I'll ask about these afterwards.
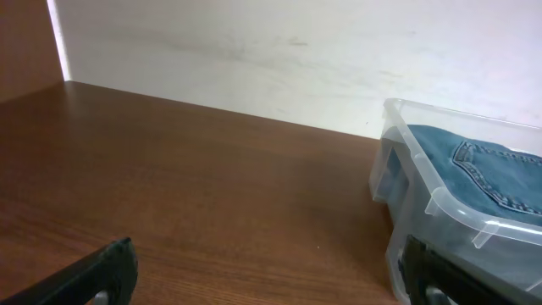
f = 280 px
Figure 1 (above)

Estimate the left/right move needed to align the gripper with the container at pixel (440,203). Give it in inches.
5.2 inches right.
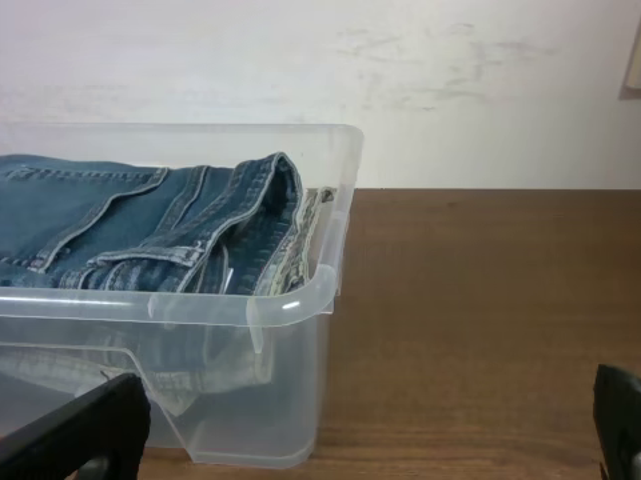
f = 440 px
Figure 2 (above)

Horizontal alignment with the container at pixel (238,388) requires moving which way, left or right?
Left.
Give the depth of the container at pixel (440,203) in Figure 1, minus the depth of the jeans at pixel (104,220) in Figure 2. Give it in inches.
-3.3 inches.
